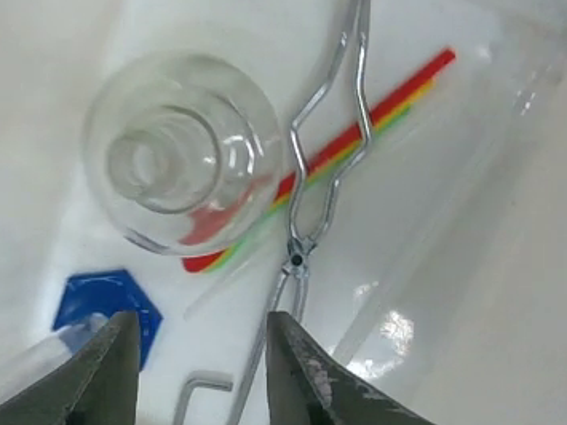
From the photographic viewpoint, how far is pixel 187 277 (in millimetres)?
290

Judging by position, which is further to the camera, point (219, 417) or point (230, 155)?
point (219, 417)

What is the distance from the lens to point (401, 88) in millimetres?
264

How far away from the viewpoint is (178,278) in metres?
0.291

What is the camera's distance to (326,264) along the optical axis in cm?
28.2

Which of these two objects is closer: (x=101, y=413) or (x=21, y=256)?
(x=101, y=413)

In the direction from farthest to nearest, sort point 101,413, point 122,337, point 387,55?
1. point 387,55
2. point 122,337
3. point 101,413

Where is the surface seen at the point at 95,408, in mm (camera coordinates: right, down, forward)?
(-27, 28, 86)

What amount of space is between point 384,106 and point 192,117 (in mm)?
86

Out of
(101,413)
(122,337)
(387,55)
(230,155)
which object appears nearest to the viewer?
(101,413)

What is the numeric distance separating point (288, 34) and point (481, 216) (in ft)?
0.363

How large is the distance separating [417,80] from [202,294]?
13.3 cm

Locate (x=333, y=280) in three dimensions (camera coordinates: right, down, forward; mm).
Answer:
(21, 31, 282)

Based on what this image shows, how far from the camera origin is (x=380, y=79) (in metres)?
0.266

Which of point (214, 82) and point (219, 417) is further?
point (219, 417)

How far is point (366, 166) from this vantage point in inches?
10.75

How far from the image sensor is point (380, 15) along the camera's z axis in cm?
26.3

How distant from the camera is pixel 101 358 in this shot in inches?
4.09

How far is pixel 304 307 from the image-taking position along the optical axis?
0.281 meters

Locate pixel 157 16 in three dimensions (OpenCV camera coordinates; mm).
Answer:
(-56, -86, 274)

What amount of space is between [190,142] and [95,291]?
11.3 centimetres

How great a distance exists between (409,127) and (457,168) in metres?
0.026

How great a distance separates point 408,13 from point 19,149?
16.6 centimetres
